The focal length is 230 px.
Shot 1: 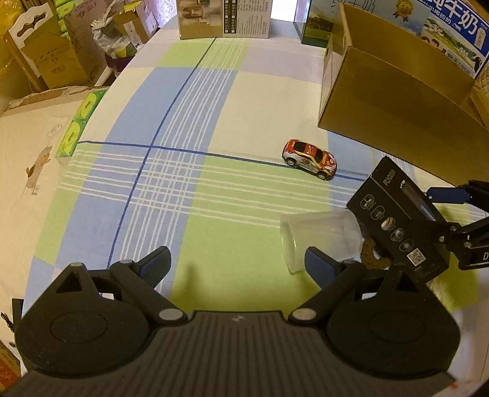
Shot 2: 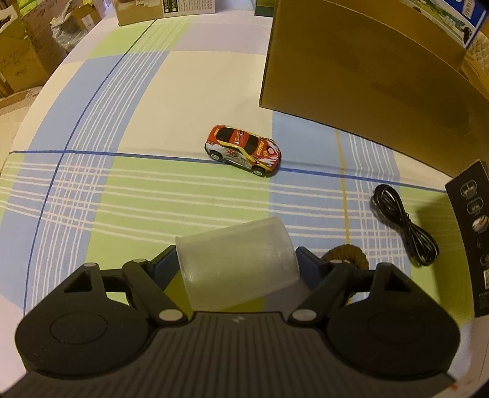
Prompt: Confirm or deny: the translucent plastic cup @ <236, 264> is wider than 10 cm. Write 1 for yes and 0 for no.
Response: 0

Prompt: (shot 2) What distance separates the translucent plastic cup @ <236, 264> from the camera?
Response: Roughly 12.6 cm from the viewpoint.

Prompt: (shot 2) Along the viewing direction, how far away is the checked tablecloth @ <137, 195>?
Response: 17.7 cm.

